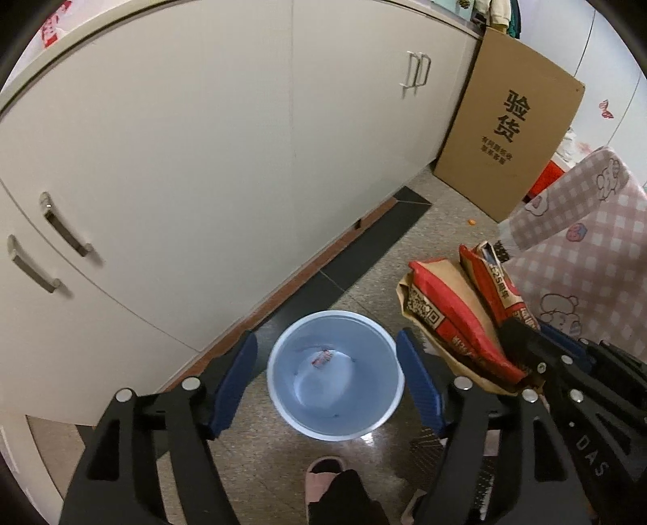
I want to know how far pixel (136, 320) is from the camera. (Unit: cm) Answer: I'd estimate 33.2 centimetres.
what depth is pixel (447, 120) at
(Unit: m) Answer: 0.824 metres, roughly.
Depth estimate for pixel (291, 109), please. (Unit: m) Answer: Looks like 0.313 metres.
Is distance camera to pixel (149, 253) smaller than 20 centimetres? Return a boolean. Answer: False
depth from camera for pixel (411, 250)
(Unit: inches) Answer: It's 34.4 inches away.
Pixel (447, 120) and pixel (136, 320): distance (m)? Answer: approx 1.220 metres
